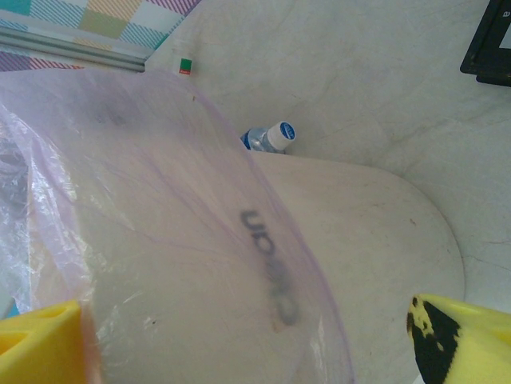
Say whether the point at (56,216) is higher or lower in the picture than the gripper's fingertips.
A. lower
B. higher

B. higher

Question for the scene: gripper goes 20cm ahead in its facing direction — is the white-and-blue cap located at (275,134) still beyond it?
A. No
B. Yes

B. Yes

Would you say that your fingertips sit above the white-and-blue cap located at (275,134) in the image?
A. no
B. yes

A. no

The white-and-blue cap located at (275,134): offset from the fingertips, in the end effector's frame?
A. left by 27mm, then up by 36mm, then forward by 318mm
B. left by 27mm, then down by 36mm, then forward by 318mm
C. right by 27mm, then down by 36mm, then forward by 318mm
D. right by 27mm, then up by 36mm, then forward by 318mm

C. right by 27mm, then down by 36mm, then forward by 318mm

